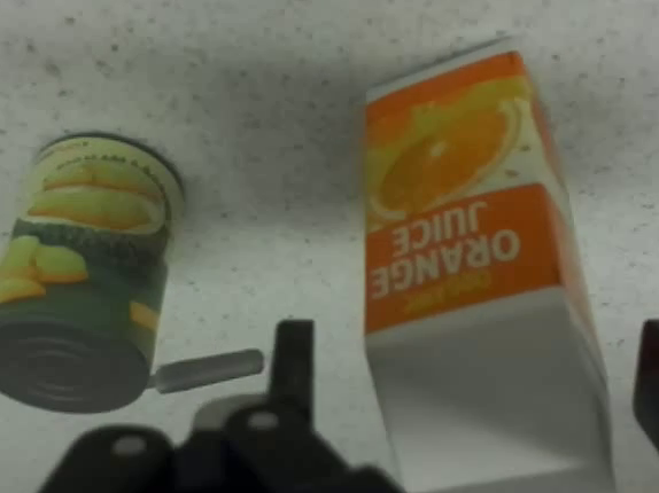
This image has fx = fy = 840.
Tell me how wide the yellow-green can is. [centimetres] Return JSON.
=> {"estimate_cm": 3.9}
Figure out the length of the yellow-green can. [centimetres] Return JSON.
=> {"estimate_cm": 7.3}
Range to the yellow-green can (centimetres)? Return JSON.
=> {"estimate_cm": 19.7}
